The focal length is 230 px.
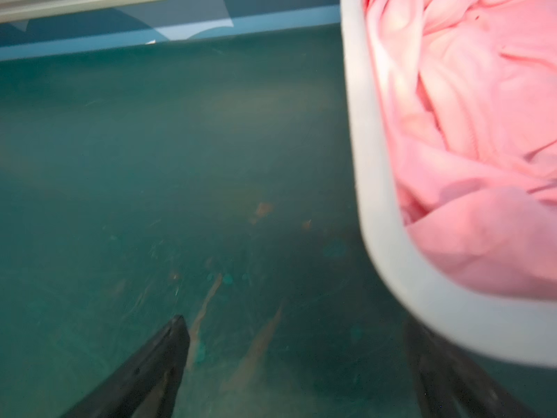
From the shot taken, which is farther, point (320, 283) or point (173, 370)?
point (320, 283)

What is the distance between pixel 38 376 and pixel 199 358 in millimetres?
116

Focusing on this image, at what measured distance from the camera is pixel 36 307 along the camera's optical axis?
0.201m

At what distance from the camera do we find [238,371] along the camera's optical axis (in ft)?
0.518

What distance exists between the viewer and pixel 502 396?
0.188ft

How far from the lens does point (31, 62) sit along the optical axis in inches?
15.81

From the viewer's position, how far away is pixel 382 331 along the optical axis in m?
0.153

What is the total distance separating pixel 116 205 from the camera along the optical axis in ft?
0.768

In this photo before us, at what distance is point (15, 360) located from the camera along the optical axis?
0.608 feet

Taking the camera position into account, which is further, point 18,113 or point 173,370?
point 18,113

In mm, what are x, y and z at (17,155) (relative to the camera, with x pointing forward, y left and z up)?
(293, 311, 60)

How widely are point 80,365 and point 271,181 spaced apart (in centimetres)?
18.7

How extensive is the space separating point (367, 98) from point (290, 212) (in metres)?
0.109

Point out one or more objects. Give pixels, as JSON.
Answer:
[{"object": "white basket", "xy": [364, 163]}]

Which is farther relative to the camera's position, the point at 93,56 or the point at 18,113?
the point at 93,56

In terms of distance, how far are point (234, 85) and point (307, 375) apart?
11.36 inches

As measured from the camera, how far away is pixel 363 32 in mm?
135

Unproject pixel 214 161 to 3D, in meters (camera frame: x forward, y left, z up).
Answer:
(0.240, 0.064, 0.046)
